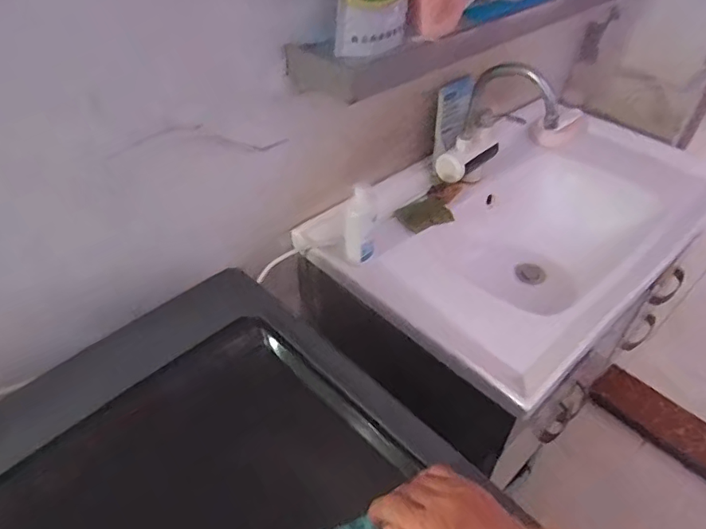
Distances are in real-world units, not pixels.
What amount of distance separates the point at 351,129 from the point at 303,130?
0.10 meters

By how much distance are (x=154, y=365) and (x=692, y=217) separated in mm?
1069

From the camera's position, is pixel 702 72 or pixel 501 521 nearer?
pixel 501 521

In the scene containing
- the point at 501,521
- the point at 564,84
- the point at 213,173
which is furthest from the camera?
the point at 564,84

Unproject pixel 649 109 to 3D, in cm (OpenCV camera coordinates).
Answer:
(63.2, -33.1, 111.8)

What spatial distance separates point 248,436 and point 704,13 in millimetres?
1096

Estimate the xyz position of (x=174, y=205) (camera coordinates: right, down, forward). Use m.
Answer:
(-0.237, -0.079, 0.694)

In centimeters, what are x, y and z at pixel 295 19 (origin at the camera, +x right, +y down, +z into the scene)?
(-7.1, -30.2, 64.5)

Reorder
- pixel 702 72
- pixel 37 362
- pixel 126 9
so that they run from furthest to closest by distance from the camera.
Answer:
1. pixel 702 72
2. pixel 37 362
3. pixel 126 9

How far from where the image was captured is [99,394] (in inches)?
23.89

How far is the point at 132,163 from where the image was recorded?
25.02 inches

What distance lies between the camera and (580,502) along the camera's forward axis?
4.504 ft

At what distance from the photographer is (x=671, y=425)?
4.709ft

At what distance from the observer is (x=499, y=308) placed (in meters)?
0.80

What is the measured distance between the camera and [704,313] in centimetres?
187.7

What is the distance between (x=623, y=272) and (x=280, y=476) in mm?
819

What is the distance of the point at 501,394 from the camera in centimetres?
66.4

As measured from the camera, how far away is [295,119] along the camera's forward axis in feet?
2.42

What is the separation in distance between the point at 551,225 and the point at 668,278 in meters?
0.27

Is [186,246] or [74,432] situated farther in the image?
[186,246]

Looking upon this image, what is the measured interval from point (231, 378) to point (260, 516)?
169 millimetres

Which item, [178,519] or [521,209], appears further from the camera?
[521,209]

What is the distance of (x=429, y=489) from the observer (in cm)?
44.3
